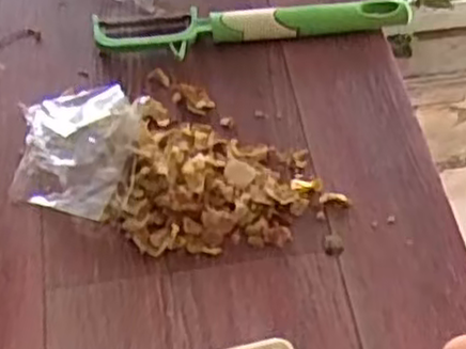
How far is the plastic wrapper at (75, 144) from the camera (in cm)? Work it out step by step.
Opposite edges: (93, 88), (93, 221)
True size ~ 6.3 cm
Apparent size = 221 - 88 = 133 px
Focal length ~ 780 px
Distance from the camera = focal length * true size / apparent size = 780 * 6.3 / 133 = 36.9 cm
